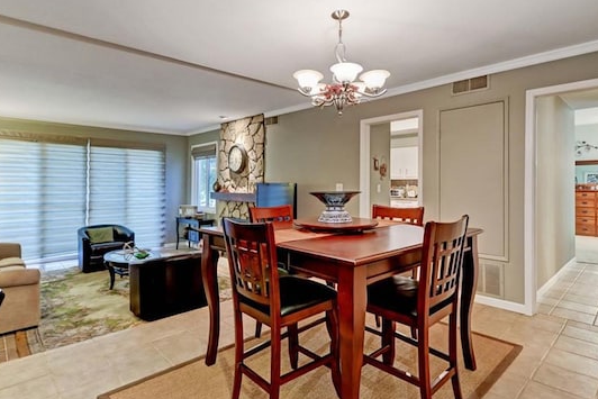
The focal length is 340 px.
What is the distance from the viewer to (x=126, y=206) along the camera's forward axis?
663cm

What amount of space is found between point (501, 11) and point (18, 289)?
4372mm

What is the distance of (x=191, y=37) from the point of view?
2691 mm

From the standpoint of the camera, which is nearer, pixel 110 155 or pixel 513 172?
pixel 513 172

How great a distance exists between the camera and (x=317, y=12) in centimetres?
228

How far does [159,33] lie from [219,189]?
4.15m

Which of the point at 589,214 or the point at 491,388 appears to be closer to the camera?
the point at 491,388

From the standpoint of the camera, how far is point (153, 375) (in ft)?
7.16

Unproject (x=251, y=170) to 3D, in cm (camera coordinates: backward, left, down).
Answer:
(-599, 85, -53)

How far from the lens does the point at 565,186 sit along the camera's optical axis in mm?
4803

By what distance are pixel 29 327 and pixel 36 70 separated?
2.52m

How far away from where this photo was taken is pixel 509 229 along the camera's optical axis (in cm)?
331

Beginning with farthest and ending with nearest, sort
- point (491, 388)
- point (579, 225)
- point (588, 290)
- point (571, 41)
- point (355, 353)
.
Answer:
point (579, 225) > point (588, 290) > point (571, 41) > point (491, 388) > point (355, 353)

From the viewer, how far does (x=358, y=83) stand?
2444 mm

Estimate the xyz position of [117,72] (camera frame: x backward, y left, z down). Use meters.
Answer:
(-3.51, 1.92, -1.34)

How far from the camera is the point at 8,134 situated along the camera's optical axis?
5296 millimetres

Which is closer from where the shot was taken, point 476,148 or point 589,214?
point 476,148

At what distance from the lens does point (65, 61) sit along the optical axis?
317 centimetres

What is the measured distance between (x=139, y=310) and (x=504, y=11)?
3.86m

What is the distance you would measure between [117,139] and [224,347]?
5.36m

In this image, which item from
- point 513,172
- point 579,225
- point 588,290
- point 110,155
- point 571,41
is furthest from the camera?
point 579,225

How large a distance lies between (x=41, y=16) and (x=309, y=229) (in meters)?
2.41

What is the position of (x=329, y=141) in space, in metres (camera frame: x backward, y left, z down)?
(-4.74, -0.44, -0.83)
